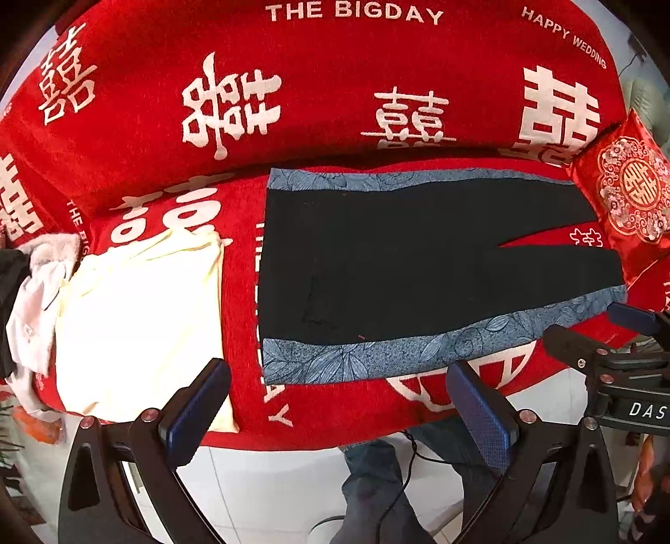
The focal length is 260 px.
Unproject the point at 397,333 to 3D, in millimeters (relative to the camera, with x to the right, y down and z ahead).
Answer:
(90, 72, 365)

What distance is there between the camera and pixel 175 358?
0.371 m

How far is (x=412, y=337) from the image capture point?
0.361 metres

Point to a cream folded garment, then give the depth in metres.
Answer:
(138, 317), 0.398 metres

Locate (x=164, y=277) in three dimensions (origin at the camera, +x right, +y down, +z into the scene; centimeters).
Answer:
(-32.9, -1.2, 41.7)

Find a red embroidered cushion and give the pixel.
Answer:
[628, 196]

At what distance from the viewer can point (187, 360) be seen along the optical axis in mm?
368

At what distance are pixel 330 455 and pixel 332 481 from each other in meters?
0.112

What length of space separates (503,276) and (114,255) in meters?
0.840

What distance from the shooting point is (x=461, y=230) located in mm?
427

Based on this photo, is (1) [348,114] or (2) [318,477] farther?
(2) [318,477]

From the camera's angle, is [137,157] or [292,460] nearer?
[137,157]

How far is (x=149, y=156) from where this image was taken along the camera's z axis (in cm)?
40.1

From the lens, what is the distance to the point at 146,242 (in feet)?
1.485

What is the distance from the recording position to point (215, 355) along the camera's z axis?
367 mm

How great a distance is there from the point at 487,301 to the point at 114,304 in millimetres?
737

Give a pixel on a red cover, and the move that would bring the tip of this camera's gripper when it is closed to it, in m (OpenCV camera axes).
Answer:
(335, 84), offset (-0.001, -0.412, 0.250)

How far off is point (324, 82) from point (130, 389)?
699 mm

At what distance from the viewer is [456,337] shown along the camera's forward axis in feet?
1.169
